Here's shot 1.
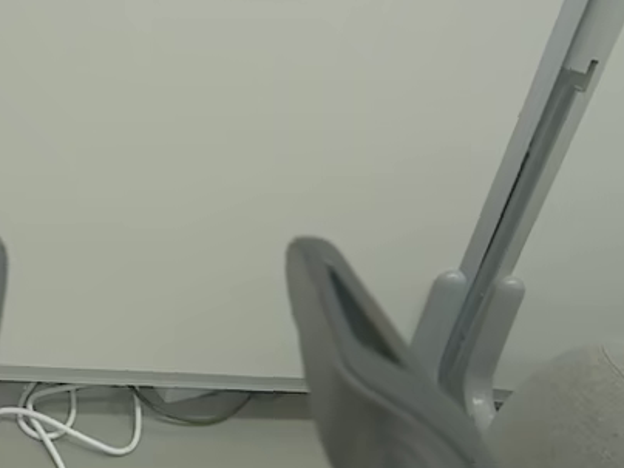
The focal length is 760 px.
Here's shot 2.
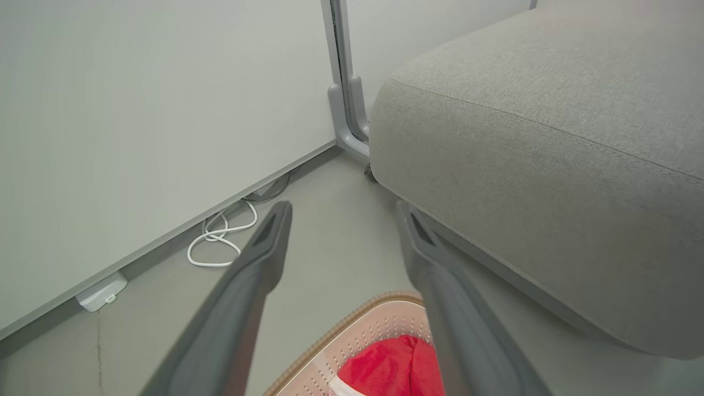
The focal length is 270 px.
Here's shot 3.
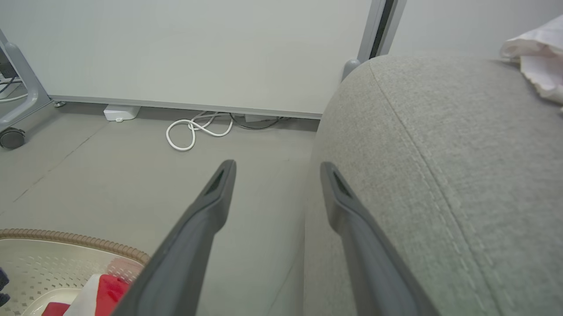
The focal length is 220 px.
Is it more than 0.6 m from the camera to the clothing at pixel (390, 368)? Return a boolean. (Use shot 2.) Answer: False
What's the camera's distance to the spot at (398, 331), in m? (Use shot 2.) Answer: Maybe 0.403 m.
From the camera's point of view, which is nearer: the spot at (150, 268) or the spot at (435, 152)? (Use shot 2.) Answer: Pretty sure it's the spot at (435, 152).
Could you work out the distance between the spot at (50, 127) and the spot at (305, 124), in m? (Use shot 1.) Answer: Around 0.253 m.
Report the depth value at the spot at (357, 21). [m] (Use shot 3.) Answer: Depth: 0.476 m.
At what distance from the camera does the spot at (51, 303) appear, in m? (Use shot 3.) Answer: About 0.265 m.
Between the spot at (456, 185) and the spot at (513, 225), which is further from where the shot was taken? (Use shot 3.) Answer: Farther: the spot at (456, 185)
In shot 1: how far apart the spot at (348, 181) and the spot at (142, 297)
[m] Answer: Close to 0.252 m.
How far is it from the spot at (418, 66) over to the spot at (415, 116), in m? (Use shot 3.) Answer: About 0.088 m.
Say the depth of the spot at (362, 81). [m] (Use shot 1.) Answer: It's roughly 0.764 m from the lens.
